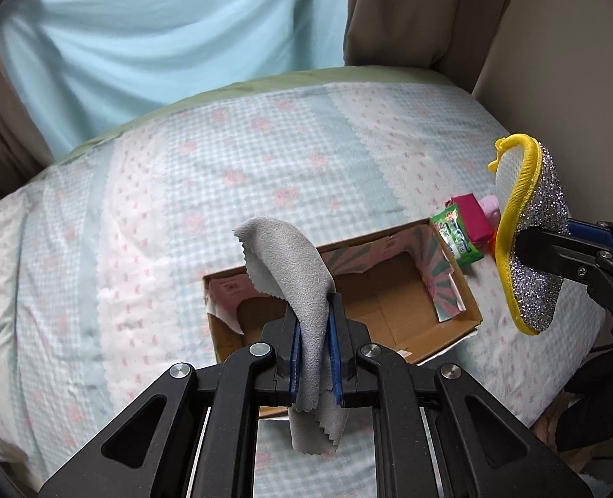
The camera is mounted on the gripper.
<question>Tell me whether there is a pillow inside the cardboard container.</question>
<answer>No, there is no pillow inside it.</answer>
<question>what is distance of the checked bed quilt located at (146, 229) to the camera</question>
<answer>415 mm.</answer>
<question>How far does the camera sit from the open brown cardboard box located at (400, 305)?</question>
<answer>370 mm.</answer>
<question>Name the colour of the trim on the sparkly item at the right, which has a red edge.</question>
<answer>Its edge is yellow, not red.</answer>
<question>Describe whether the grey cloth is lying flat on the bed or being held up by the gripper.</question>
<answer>The grey cloth is pinched between the gripper's jaws and draped over them.</answer>
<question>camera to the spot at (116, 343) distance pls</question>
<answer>322 mm.</answer>
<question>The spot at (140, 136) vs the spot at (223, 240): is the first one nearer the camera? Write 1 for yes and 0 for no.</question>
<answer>0</answer>
